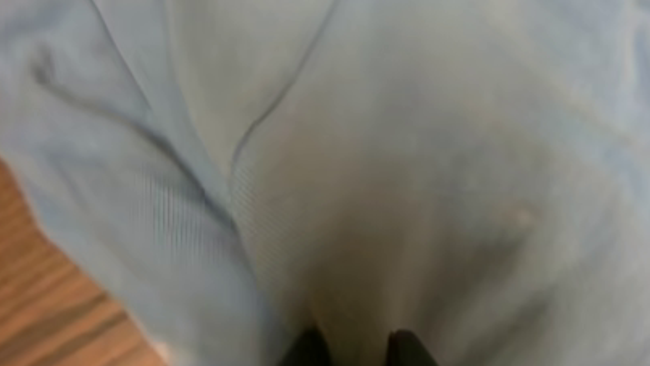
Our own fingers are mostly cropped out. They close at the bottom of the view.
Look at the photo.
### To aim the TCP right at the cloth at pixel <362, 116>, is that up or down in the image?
up

